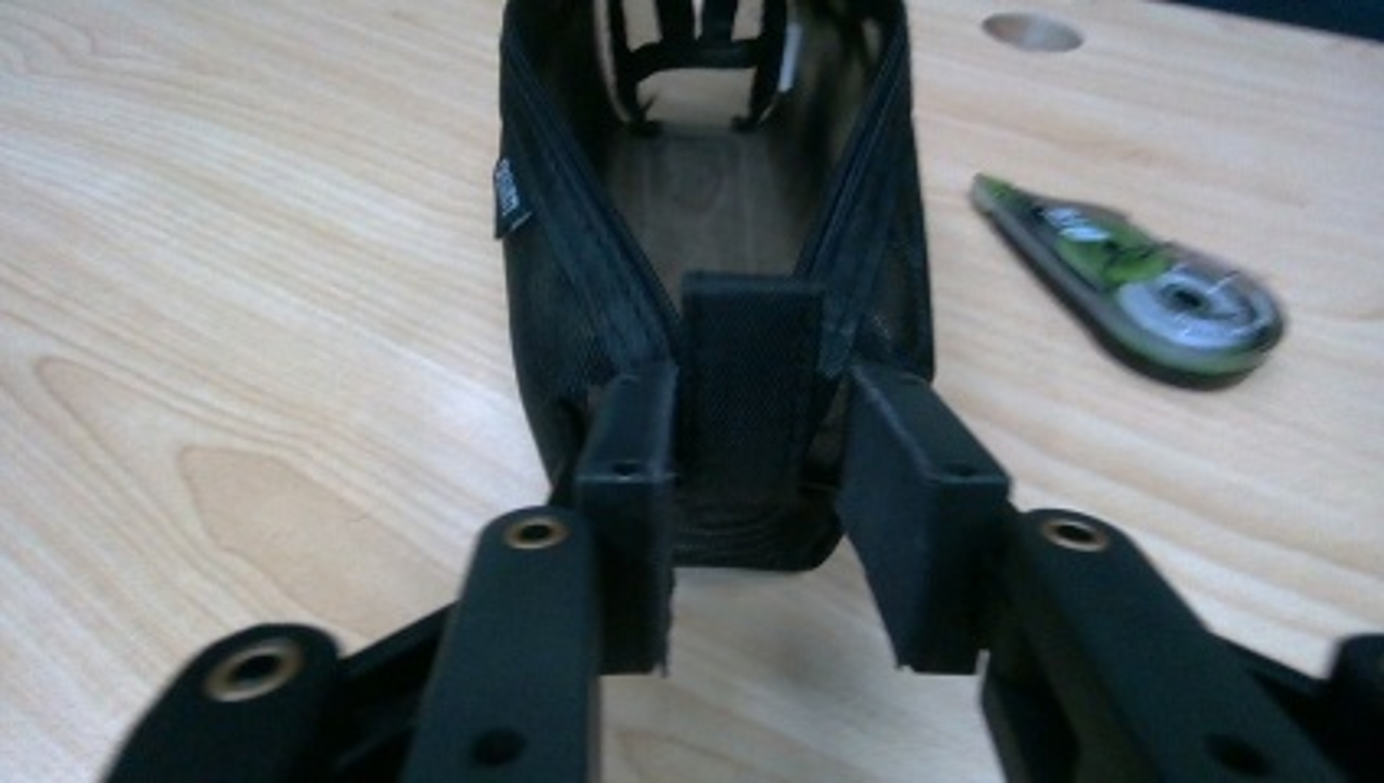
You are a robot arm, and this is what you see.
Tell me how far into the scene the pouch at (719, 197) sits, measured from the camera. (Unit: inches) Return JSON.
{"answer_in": 9.5}
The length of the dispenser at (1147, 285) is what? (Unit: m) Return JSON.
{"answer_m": 0.087}
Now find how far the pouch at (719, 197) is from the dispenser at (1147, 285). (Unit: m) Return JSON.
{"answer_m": 0.133}
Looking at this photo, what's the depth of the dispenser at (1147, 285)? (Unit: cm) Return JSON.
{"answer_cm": 20.4}
